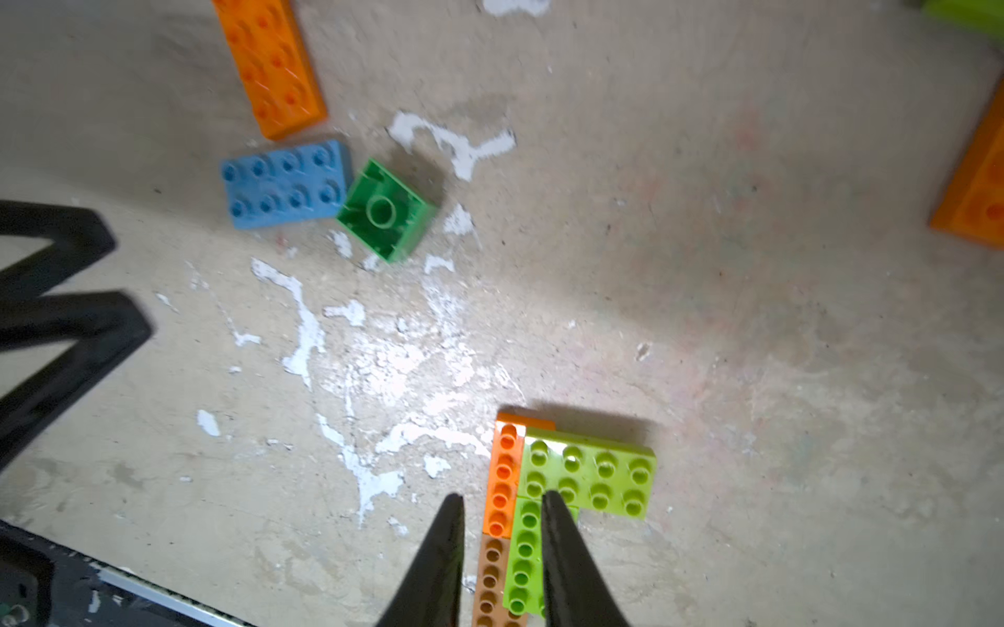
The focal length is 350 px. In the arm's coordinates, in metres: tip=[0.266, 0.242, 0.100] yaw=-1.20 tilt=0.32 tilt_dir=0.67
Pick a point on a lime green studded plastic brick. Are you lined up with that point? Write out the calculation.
Lime green studded plastic brick: pixel (601, 473)
Going straight down, the gripper lands at: (519, 385)
Error right in the image ≈ 0.041 m
Error up in the image ≈ -0.032 m
Image right, in the arm's axes = (cos(yaw), sin(yaw)) = (cos(-1.20), sin(-1.20)) = (0.362, -0.932)
Image up, in the arm's axes = (-sin(yaw), cos(yaw)) = (0.932, 0.362)
Move = error right · image right + error up · image up = 0.041 · (0.362, -0.932) + (-0.032) · (0.932, 0.362) = (-0.015, -0.050) m
New position = tip + move = (0.266, 0.242) + (-0.015, -0.050) = (0.251, 0.192) m
Distance to move = √((-0.015)² + (-0.050)²) = 0.052 m
Lined up (within 0.02 m)? 0.052 ≥ 0.02, so no
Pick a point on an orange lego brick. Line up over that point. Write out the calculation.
Orange lego brick: pixel (259, 22)
Going straight down, the gripper lands at: (519, 385)
Error right in the image ≈ -0.123 m
Error up in the image ≈ 0.161 m
Image right, in the arm's axes = (cos(yaw), sin(yaw)) = (cos(-1.20), sin(-1.20)) = (0.362, -0.932)
Image up, in the arm's axes = (-sin(yaw), cos(yaw)) = (0.932, 0.362)
Move = error right · image right + error up · image up = -0.123 · (0.362, -0.932) + 0.161 · (0.932, 0.362) = (0.106, 0.173) m
New position = tip + move = (0.266, 0.242) + (0.106, 0.173) = (0.372, 0.415) m
Distance to move = √(0.106² + 0.173²) = 0.203 m
Lined up already (within 0.02 m)? 0.203 ≥ 0.02, so no
